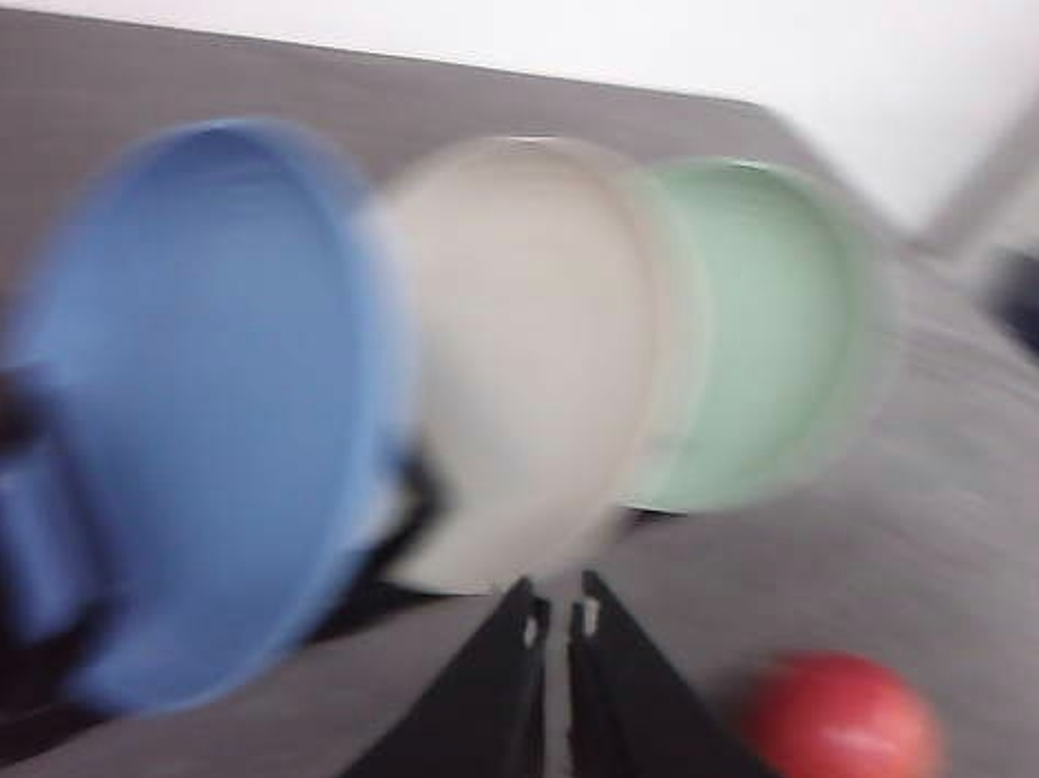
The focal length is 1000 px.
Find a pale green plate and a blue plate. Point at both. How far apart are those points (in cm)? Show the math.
Pale green plate: at (785, 288), depth: about 56.8 cm
Blue plate: at (202, 345), depth: about 39.5 cm
Difference across the image: about 27.1 cm
Depth difference = 56.8 - 39.5 = 17.3 cm
Total distance = sqrt(difference across the image^2 + depth difference^2) = sqrt(27.1^2 + 17.3^2) = 32.2 cm
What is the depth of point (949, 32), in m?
1.30
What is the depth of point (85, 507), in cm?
38.7
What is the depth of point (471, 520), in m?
0.46
